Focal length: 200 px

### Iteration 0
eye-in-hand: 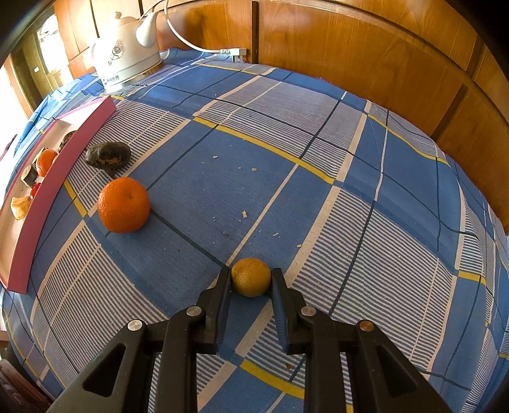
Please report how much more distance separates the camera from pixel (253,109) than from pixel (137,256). 78 mm.

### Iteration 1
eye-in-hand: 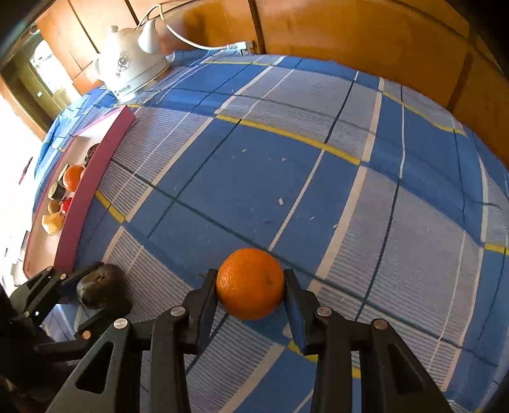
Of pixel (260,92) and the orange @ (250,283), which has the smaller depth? The orange @ (250,283).
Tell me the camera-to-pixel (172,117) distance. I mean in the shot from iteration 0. 198 mm.
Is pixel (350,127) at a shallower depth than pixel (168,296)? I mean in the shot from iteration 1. No.
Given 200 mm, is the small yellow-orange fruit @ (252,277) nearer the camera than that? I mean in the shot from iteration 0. Yes.
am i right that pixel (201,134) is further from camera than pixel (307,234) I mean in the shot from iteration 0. Yes.
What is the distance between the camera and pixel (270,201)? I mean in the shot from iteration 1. 151 mm.
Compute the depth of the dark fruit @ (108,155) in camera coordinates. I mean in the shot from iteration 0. 132 mm.
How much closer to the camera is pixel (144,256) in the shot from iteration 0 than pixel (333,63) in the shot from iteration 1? 98 mm.
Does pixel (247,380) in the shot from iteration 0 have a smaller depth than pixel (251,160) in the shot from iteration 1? Yes.
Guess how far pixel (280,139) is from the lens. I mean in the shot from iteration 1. 175 mm.
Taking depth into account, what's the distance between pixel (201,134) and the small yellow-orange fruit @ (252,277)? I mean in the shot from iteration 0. 153 mm.
